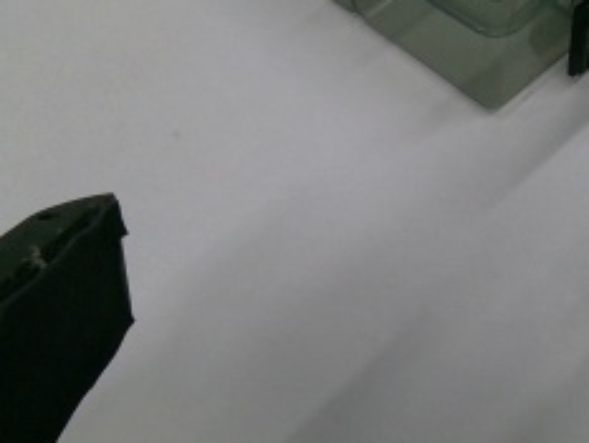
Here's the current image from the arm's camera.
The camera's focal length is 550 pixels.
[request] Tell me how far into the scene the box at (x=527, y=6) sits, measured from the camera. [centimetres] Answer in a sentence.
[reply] The box at (x=527, y=6) appears at a camera distance of 12.4 cm.
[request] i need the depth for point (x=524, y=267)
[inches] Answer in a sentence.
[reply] Measured from the camera, point (x=524, y=267) is 5.2 in away.
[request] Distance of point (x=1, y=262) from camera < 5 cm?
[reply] nope
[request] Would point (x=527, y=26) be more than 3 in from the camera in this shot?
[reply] yep
